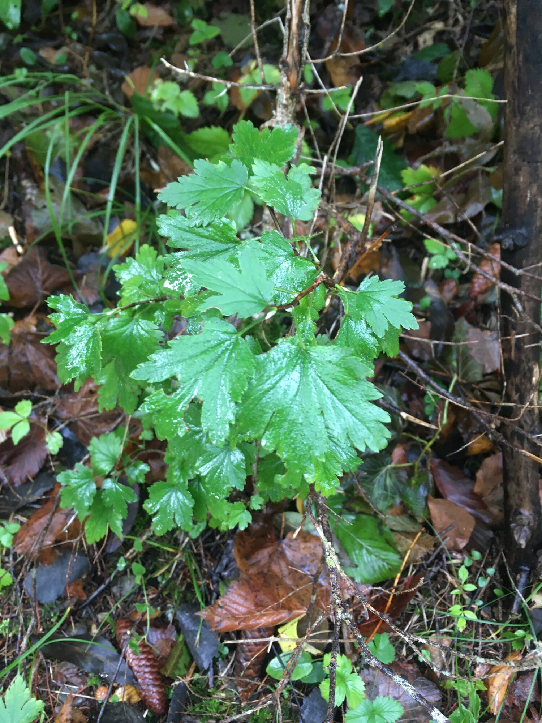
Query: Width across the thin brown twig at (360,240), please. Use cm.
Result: 0.4 cm
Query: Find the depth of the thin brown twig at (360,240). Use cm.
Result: 38.1 cm
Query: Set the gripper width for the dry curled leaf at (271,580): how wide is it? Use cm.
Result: 8.1 cm
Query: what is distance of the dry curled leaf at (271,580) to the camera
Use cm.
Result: 41.2 cm
